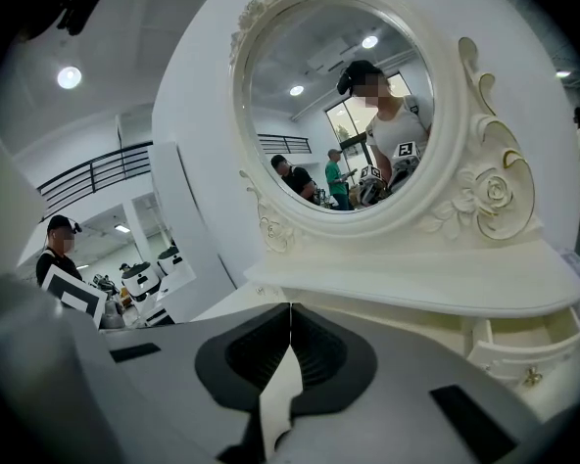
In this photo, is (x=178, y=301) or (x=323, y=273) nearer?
(x=323, y=273)

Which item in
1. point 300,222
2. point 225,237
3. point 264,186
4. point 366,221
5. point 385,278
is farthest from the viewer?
point 225,237

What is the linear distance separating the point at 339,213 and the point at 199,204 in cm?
115.6

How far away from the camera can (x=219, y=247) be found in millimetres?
1097

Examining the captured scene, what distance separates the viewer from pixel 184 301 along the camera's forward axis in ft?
3.146

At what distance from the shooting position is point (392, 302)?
0.167m

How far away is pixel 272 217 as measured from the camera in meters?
0.450

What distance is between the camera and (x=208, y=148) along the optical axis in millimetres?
648

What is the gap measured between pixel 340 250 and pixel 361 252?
5.0cm

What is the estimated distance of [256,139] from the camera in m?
0.406

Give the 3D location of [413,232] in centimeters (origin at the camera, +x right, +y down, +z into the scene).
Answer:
(21.8, 0.1, 21.4)

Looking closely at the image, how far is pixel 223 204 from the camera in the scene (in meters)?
0.746

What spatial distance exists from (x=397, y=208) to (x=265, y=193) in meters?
0.333

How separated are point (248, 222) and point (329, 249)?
1.313 feet

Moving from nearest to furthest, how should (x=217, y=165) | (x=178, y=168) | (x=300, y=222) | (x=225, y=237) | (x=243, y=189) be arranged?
(x=300, y=222) → (x=243, y=189) → (x=217, y=165) → (x=225, y=237) → (x=178, y=168)

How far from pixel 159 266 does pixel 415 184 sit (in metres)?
3.332

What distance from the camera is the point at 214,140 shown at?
58.0 centimetres

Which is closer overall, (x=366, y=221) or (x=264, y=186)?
(x=366, y=221)

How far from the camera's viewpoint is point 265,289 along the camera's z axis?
41.7 centimetres

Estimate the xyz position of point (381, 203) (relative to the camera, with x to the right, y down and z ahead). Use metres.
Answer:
(0.160, -0.051, 0.231)

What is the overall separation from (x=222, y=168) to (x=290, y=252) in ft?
1.624

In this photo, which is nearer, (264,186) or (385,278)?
(385,278)

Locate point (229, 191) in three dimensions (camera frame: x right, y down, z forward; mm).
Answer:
(-281, -190, 649)
